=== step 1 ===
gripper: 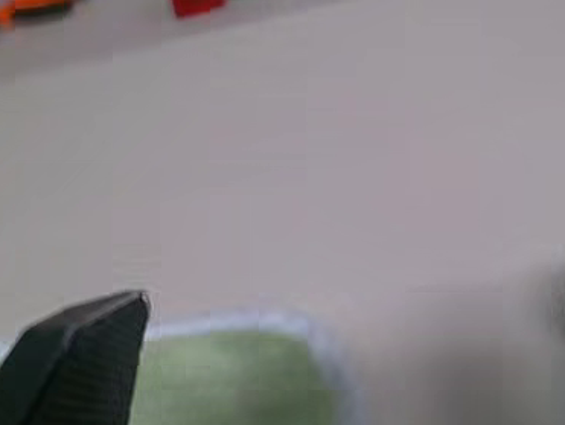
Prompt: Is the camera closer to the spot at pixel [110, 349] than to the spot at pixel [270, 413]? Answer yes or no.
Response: Yes

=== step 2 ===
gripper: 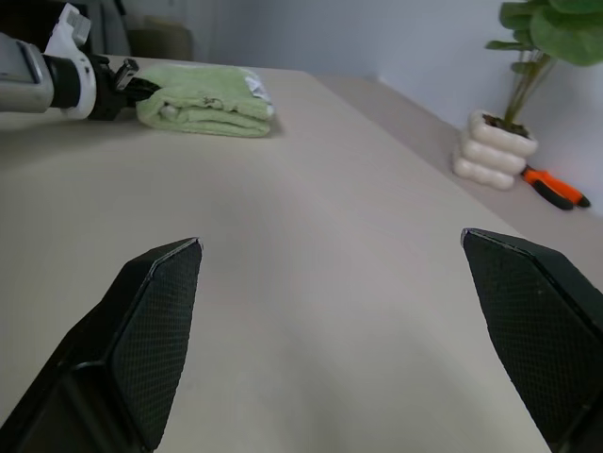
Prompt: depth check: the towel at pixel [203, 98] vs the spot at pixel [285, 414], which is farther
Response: towel at pixel [203, 98]

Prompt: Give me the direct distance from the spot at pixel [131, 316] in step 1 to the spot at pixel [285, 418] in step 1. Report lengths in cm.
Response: 8.0

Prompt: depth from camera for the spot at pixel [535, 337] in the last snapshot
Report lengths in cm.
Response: 7.1

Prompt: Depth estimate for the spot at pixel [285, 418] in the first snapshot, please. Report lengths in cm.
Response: 16.0

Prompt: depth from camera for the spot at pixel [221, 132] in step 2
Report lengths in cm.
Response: 46.2

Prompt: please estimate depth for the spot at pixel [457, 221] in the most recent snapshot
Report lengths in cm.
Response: 42.5

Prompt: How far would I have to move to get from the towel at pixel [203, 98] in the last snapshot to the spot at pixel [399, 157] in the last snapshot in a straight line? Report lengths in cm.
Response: 27.8

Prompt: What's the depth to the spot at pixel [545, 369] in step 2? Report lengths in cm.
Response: 6.8

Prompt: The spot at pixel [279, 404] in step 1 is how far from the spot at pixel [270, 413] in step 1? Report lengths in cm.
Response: 0.4

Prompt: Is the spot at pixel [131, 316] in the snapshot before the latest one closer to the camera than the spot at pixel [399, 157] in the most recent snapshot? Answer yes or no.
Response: Yes

